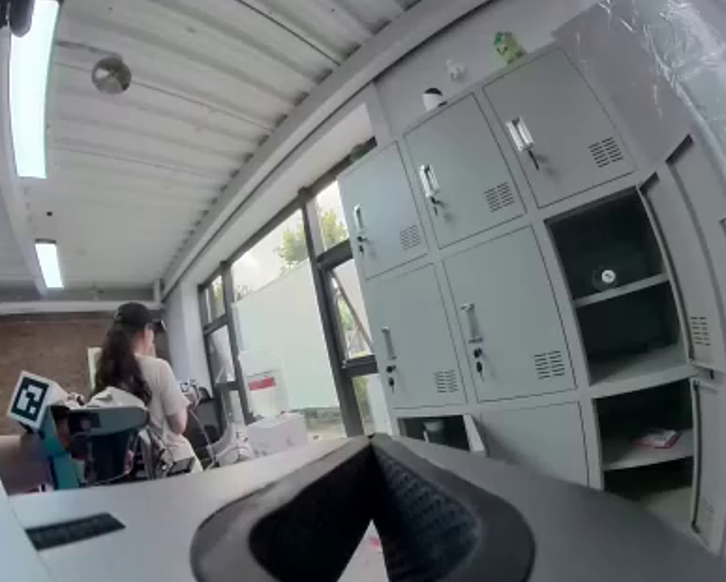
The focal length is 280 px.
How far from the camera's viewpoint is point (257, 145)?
2.172m

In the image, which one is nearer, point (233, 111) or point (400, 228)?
point (400, 228)

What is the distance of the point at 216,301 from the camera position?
3757mm

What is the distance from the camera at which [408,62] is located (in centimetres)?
142.2

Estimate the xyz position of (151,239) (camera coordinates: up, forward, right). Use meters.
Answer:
(0.644, 3.017, -2.599)

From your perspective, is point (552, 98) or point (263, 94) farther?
point (263, 94)

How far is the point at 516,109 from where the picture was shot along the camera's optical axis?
0.656 metres

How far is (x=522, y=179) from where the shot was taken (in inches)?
25.91

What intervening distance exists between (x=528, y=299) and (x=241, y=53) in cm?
196.7

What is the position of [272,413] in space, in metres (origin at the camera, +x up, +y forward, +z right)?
(-0.809, 1.742, -0.600)

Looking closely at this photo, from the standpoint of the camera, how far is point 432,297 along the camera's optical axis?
2.724 feet

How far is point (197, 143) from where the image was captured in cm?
194.6

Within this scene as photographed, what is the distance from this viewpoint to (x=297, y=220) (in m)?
2.554

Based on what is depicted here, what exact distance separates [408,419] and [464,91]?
1100 mm

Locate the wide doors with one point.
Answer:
(721,261)

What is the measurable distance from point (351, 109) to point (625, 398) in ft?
6.763

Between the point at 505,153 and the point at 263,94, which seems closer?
the point at 505,153

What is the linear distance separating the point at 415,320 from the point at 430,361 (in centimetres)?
13.5
